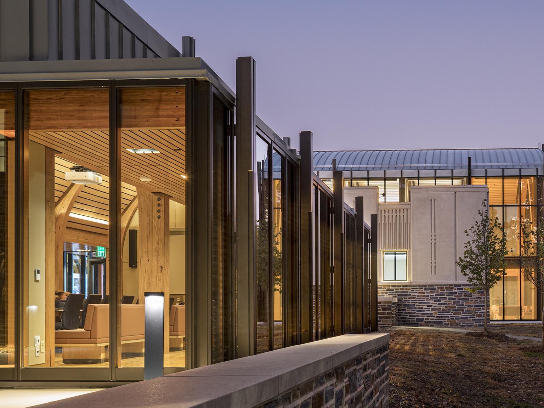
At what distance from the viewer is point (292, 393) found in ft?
16.6

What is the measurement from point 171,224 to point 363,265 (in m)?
13.6

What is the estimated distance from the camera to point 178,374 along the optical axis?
474 centimetres

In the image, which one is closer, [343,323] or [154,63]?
[154,63]

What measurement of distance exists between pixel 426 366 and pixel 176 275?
35.8ft

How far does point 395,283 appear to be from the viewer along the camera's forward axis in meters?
37.4

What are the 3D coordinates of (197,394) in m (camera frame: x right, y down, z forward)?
(-0.39, 1.00, 3.72)

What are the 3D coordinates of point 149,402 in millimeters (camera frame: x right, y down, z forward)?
(-608, 984, 3480)

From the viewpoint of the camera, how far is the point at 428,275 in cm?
3706

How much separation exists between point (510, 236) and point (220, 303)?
37871 mm

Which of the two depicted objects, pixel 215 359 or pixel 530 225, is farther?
pixel 530 225

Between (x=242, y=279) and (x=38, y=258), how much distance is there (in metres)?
2.30

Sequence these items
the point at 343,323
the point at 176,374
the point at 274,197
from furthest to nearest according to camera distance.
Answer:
the point at 343,323 > the point at 274,197 > the point at 176,374

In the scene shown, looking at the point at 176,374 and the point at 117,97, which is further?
the point at 117,97

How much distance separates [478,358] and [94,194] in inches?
595

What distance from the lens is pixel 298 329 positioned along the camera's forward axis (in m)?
10.5

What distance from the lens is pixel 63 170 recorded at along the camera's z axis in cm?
822

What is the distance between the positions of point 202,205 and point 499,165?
39990 millimetres

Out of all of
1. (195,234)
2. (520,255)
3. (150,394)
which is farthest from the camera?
(520,255)

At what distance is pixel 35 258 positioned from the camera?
7.77 m

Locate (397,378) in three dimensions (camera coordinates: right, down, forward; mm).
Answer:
(2456, 3432, 13926)

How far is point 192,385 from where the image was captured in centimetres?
406

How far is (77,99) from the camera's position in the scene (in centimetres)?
758
